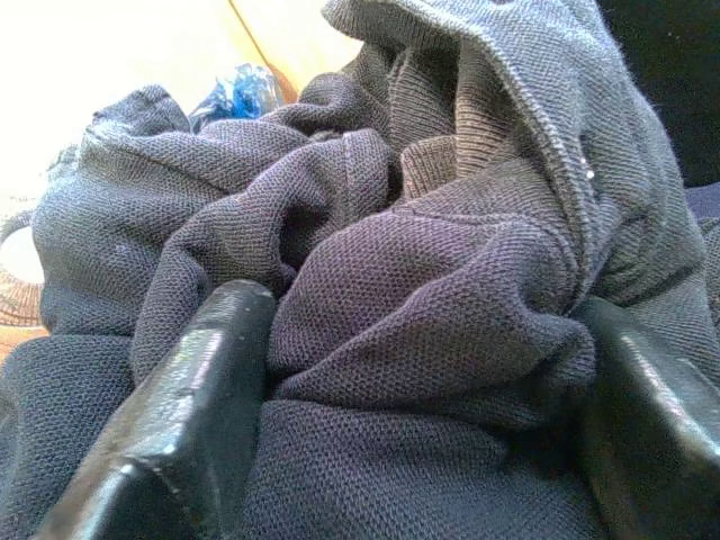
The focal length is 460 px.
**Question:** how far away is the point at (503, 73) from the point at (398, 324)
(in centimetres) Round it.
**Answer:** My estimate is 4 centimeters.

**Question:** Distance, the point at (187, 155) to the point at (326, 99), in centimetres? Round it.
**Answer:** approx 5 centimeters

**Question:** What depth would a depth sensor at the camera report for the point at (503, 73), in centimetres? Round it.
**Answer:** 8 centimeters from the camera.

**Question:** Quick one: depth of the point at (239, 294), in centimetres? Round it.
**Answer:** The point at (239, 294) sits about 9 centimeters away.

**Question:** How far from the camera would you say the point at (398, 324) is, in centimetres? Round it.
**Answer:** It's about 7 centimeters away.

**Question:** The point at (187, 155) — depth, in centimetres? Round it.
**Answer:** I'd estimate 11 centimeters.

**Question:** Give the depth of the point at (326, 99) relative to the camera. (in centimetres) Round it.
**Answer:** The camera is 14 centimeters from the point at (326, 99).

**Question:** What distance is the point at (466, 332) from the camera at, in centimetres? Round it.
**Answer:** Somewhere near 7 centimeters.

